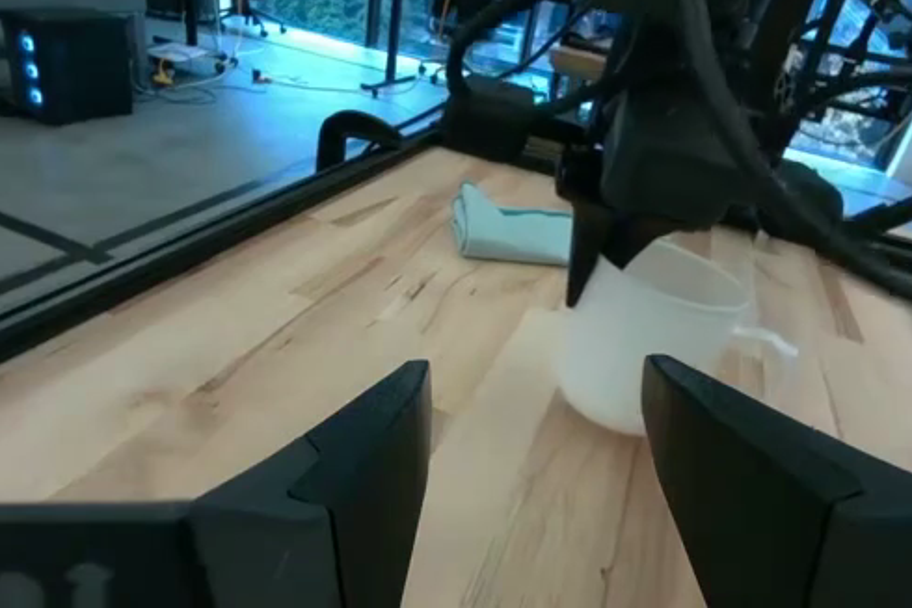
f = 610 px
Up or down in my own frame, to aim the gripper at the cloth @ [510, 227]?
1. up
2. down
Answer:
2
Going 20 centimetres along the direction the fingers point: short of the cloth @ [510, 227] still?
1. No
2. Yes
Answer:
2
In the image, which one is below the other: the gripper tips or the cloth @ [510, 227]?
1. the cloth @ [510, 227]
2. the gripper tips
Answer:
2
